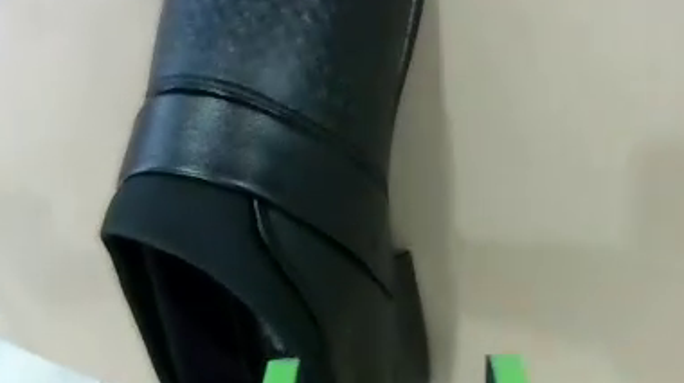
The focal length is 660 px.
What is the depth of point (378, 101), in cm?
18.4
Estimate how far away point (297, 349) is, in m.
0.156
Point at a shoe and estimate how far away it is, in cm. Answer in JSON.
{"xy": [249, 236], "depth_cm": 15.3}
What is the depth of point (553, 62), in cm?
19.3
